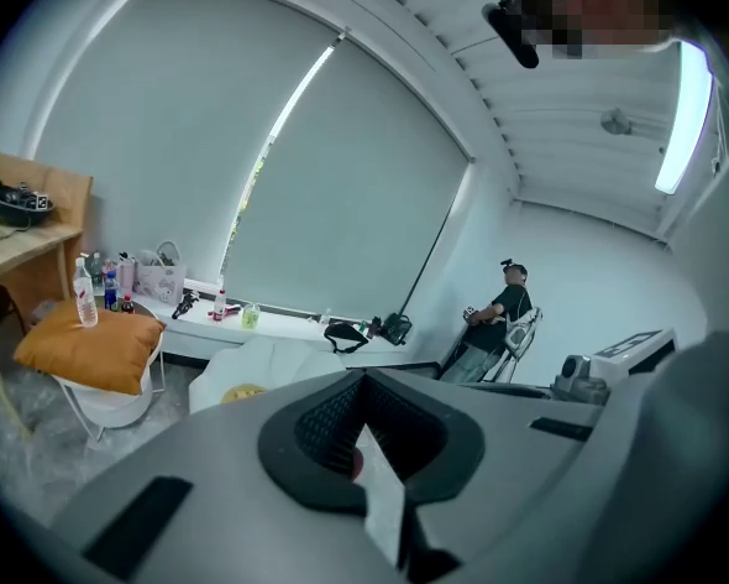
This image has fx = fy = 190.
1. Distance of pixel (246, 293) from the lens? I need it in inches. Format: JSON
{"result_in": 45.2}
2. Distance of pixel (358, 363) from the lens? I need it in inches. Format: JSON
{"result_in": 68.1}
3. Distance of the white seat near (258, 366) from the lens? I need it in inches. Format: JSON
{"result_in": 38.0}
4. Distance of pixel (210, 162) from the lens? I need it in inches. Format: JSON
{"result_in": 29.5}
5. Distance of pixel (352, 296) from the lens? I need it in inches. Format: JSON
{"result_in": 65.0}
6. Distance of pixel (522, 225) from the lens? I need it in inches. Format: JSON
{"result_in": 86.1}
